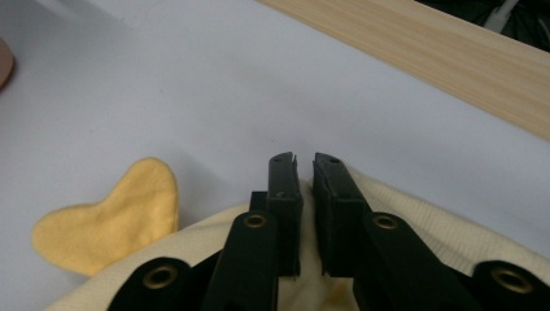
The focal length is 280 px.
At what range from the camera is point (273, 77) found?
0.156m

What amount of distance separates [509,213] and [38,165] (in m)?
0.214

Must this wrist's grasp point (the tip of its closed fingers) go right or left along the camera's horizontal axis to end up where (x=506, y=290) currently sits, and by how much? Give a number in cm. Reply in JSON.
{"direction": "right", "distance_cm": 3.2}

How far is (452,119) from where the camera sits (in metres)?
0.140

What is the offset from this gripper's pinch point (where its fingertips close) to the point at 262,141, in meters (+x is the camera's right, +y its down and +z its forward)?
(-0.015, -0.013, 0.025)

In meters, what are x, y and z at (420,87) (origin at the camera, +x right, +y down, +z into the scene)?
(0.078, -0.037, 0.150)

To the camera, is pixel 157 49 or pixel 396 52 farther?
pixel 396 52

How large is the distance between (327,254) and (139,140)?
10.9 cm

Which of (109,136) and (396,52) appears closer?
(109,136)

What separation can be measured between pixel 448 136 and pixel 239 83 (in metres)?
0.109

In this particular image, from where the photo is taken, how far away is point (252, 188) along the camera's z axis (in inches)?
4.96

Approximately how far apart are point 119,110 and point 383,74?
0.143 m

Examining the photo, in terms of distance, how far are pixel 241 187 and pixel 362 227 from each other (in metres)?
0.069

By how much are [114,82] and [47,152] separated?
0.049 meters

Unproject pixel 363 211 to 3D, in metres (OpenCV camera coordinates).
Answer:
(0.023, 0.015, 0.073)

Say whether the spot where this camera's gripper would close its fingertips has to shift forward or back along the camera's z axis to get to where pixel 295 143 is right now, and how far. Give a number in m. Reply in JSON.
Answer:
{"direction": "forward", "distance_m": 0.024}

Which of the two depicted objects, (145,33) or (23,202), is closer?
(23,202)

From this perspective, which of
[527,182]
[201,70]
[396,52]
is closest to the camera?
[527,182]

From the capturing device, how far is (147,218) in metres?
0.093

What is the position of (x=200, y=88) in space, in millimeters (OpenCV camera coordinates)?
(-40, -36, 153)

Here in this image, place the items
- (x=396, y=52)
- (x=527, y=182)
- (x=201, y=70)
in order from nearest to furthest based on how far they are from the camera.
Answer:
(x=527, y=182)
(x=201, y=70)
(x=396, y=52)

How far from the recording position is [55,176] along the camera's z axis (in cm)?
13.1

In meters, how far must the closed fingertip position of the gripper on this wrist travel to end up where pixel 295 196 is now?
0.038

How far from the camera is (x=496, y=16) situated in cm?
111.5

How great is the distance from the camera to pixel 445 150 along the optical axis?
0.434ft

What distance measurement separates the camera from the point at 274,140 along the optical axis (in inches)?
5.41

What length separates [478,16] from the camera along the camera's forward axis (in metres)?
1.161
